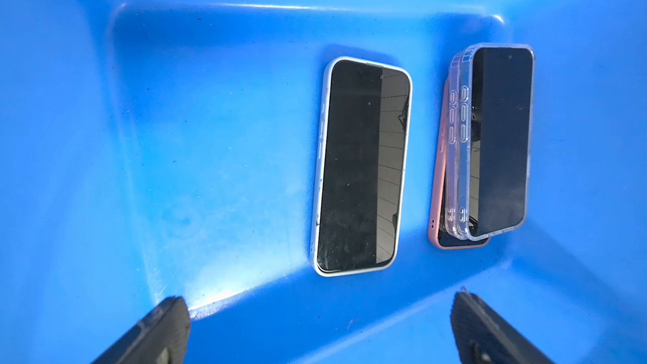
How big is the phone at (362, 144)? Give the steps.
Real span ≈ 15.6 cm
Opposite edges: (350, 273), (370, 61)
Apparent span = √((370 − 350)² + (273 − 61)²) = 213 px
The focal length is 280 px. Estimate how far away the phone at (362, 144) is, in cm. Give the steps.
Distance from the camera = focal length × real span ÷ apparent span = 280 × 15.6 ÷ 213 = 20.5 cm
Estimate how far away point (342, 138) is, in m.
0.210
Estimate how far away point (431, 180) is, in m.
0.253
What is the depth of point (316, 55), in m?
0.200
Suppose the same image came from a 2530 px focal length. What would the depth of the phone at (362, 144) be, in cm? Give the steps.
Distance from the camera = focal length × real span ÷ apparent span = 2530 × 15.6 ÷ 213 = 185.3 cm
